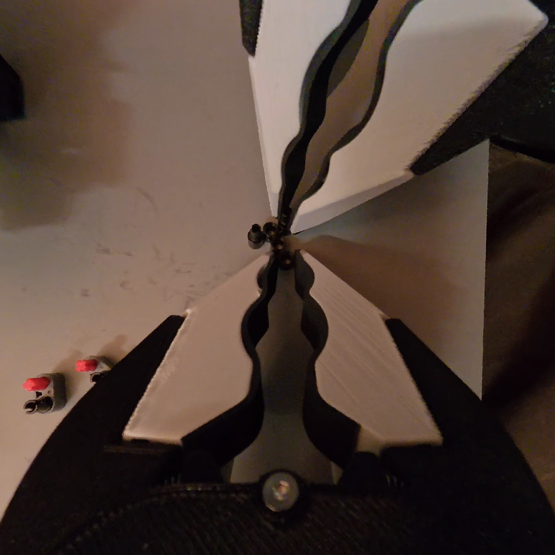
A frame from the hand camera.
Pixel (446, 425) and the white table @ (152, 155): which one is nearer to the camera?
Should be pixel (446, 425).
What's the distance from my viewpoint to pixel (339, 116)? Roughly is fine.
18 cm or so.
what is distance of pixel (522, 142) to the camera
Roughly is fine.
Roughly 29 cm.
what depth is pixel (381, 166) at
Roughly is fine.
Maybe 10 cm.
For pixel (368, 460) and pixel (109, 79), which is farther from the camera?
My answer is pixel (109, 79).
